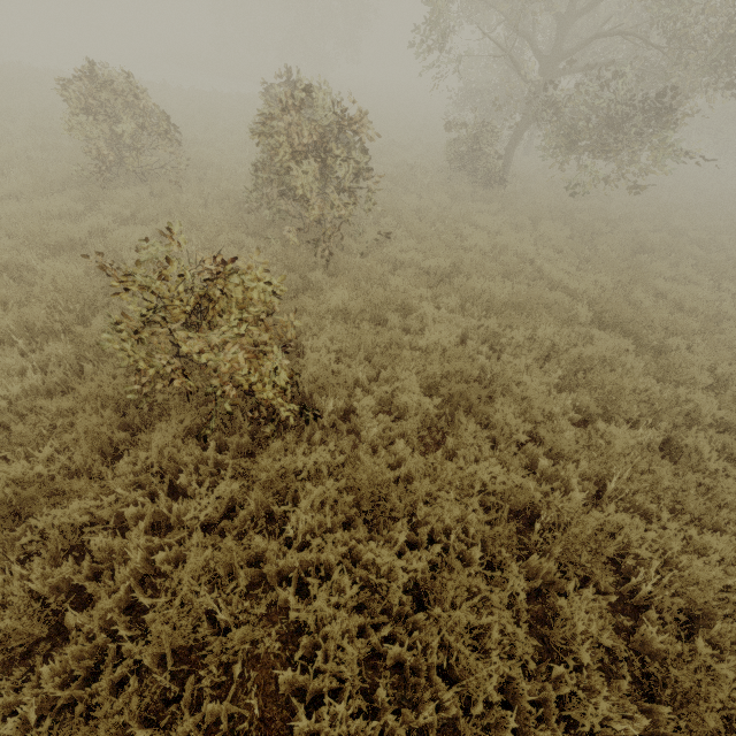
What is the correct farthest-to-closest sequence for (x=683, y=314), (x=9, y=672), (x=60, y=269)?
1. (x=683, y=314)
2. (x=60, y=269)
3. (x=9, y=672)

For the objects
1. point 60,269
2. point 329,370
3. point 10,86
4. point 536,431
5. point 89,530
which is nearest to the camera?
point 89,530

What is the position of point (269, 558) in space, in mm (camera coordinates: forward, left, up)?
(3248, 868, -1680)

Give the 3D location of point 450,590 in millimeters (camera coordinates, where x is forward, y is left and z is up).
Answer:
(2916, -652, -1763)

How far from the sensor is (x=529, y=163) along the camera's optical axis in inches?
760

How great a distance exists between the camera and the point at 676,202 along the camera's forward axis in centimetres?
1636

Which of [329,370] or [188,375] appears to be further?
[329,370]

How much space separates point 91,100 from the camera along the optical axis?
26.6ft

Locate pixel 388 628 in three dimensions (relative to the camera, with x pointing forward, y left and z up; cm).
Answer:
(306, -17, -217)

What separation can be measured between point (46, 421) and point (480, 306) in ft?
21.4

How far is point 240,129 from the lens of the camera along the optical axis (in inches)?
631

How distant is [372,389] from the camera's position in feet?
17.2

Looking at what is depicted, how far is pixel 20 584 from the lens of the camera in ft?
9.48

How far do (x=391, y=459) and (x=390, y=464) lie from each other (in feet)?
0.28

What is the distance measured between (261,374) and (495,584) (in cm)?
317

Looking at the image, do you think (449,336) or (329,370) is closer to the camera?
(329,370)

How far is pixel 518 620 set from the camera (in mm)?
3471

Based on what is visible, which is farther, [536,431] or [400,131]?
[400,131]

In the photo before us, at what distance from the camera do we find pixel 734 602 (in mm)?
3848
